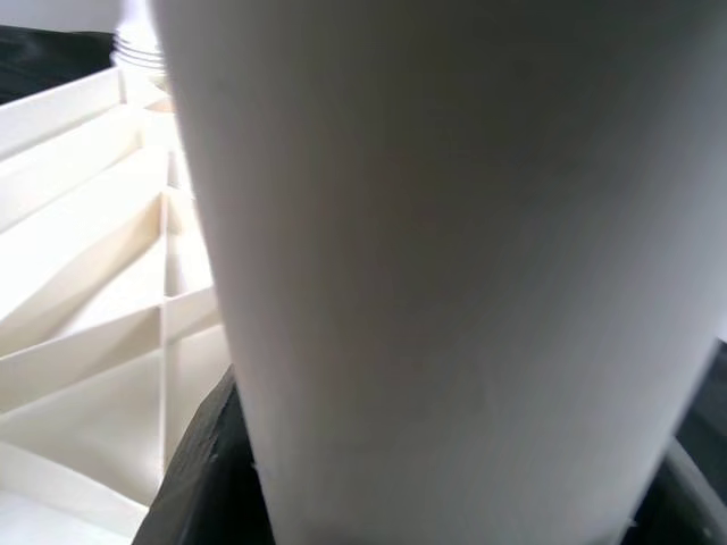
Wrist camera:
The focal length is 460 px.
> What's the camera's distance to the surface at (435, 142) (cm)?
~4.5cm
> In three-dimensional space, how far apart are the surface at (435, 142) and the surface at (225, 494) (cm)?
~5.0cm
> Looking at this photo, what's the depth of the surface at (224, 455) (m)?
~0.061m
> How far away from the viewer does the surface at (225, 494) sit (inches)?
~2.3in
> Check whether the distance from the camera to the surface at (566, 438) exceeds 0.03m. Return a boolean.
true
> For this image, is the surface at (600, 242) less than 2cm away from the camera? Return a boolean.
false
